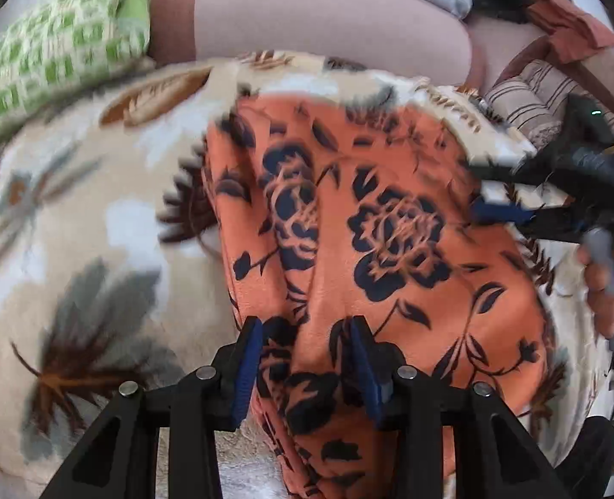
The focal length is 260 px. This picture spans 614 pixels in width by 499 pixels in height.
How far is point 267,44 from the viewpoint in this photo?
1.136 ft

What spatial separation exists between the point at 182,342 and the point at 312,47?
0.486 m

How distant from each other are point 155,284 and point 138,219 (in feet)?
0.181

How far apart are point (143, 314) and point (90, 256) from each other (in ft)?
0.209

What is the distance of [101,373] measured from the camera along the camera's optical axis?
0.103 meters

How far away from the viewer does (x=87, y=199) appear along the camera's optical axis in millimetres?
156

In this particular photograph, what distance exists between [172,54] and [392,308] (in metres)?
0.487

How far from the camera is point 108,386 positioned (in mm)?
101

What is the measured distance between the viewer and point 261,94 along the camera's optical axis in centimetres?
26.5

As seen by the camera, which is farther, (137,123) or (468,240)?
(137,123)

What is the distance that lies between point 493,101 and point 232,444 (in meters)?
0.817

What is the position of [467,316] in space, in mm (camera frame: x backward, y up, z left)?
(-117, -35, -85)

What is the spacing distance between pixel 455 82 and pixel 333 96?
1.436 feet

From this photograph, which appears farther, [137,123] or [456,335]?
[137,123]

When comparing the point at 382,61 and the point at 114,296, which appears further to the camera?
the point at 382,61

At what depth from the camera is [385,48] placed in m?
0.393

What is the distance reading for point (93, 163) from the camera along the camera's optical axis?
0.175 m

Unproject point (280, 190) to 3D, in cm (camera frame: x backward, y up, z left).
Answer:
(-13.2, 3.0, 1.3)

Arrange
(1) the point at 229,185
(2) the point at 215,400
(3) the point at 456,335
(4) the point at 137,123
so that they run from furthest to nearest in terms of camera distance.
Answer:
1. (4) the point at 137,123
2. (1) the point at 229,185
3. (3) the point at 456,335
4. (2) the point at 215,400

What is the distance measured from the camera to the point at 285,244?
123 millimetres

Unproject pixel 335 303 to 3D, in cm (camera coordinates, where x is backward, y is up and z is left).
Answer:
(-11.4, -2.4, -1.2)

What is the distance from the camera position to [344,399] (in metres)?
0.094

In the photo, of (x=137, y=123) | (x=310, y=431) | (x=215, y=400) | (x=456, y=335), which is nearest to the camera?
(x=215, y=400)
